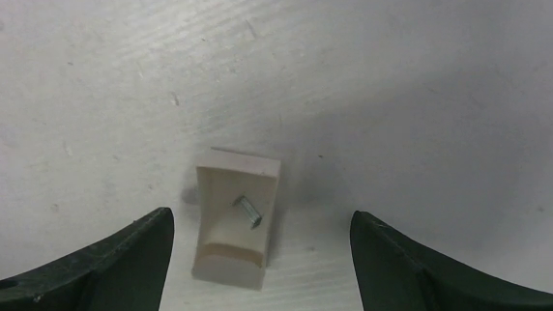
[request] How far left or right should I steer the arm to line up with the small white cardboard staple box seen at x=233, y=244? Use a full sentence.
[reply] The lateral offset of the small white cardboard staple box seen at x=233, y=244 from the gripper fingertips is 0.012 metres left.
